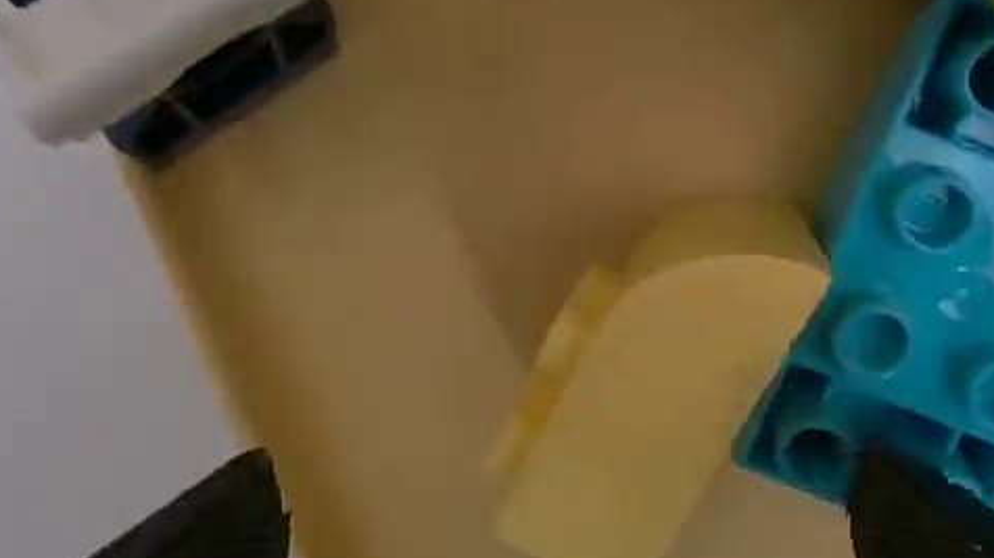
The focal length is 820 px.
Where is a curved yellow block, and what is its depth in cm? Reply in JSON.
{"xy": [656, 408], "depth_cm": 9.7}
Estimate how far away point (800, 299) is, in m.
0.090
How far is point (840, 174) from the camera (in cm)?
11.0
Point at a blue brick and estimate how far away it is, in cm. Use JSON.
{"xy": [984, 253], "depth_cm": 9.7}
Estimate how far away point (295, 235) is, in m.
0.136
